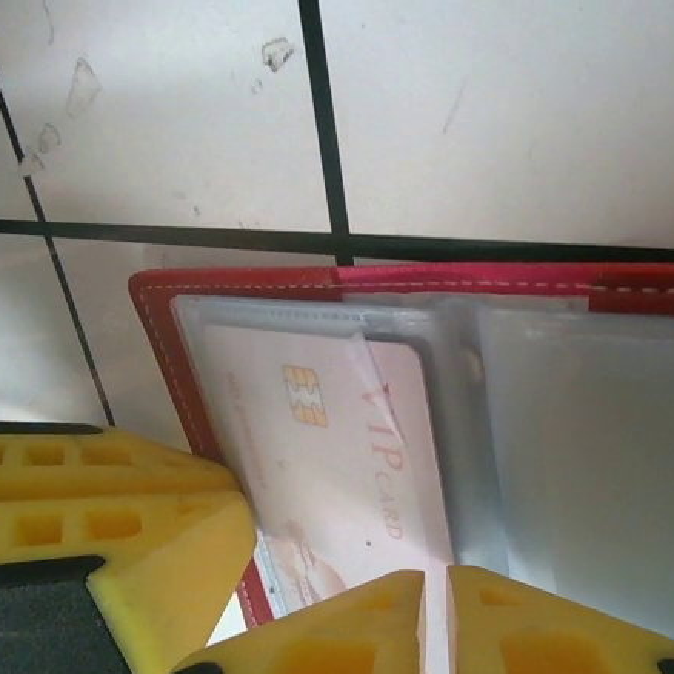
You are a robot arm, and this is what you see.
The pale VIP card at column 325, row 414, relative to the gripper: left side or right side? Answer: Left
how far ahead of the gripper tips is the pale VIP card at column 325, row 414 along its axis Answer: 2.6 cm
